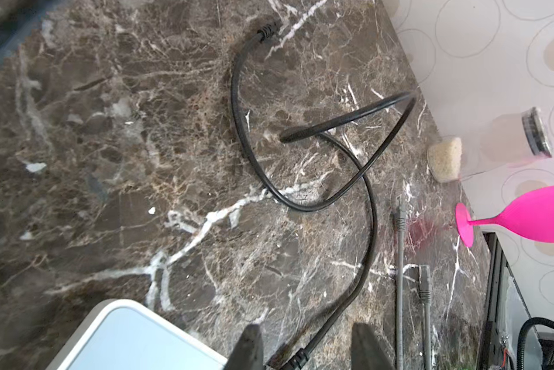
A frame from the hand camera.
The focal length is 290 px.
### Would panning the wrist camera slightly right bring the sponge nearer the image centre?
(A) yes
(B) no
(A) yes

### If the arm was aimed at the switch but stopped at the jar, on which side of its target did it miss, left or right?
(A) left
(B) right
(B) right

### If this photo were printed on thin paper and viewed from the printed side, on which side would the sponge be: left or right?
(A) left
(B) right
(B) right

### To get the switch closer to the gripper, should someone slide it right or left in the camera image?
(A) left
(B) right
(B) right

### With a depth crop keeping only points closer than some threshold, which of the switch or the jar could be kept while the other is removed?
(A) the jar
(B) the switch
(B) the switch

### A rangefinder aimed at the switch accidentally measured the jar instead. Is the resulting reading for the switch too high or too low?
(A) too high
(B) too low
(A) too high

